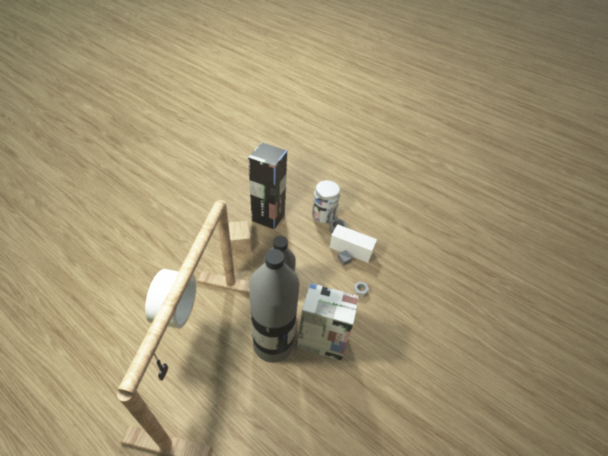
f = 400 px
Determine the distance from the box at [267, 185] to the cube at [239, 237]. Answer in m. Roughly is fine. Number only. -> 0.15
i need the depth for the box at [267, 185]
Answer in m. Roughly is fine. Number only. -> 0.97
If I'm looking through this camera, how far away is pixel [313, 312] (m)? Roughly is fine. Number only. -> 0.74
Tell me the distance from the viewpoint to the cube at [239, 237]. Answer in m. Roughly is fine. Number only. -> 0.98
Pixel [399, 163] — depth (m)? Roughly is fine. Number only. -> 1.31
Which sits in front relative to the camera, pixel [49, 52] or pixel [256, 316]? -> pixel [256, 316]
